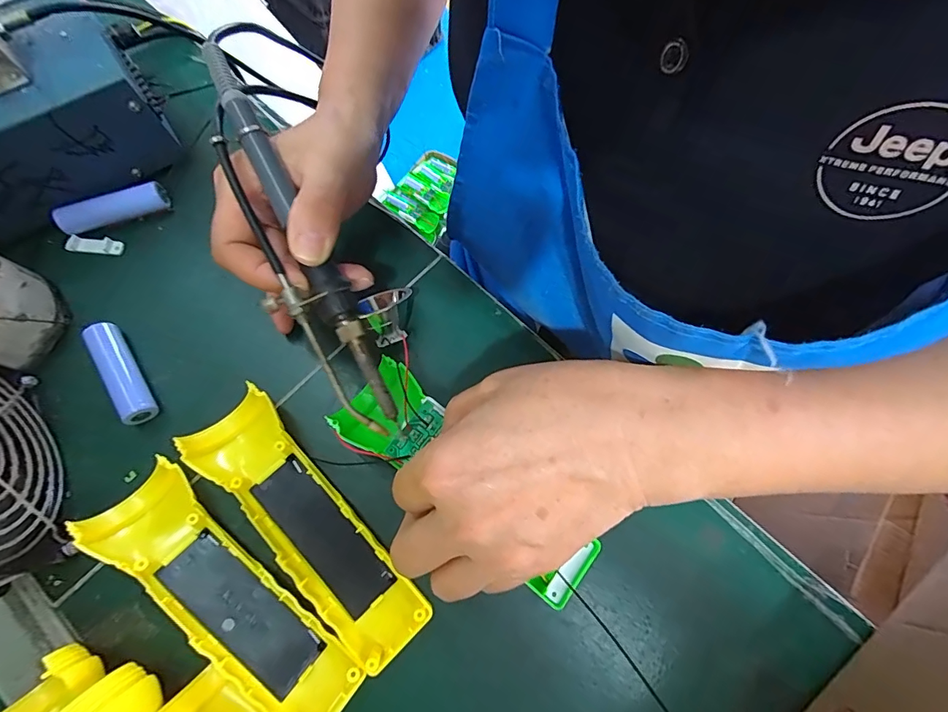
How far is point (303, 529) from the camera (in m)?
0.23
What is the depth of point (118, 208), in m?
0.29
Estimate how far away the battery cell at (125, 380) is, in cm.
26.7
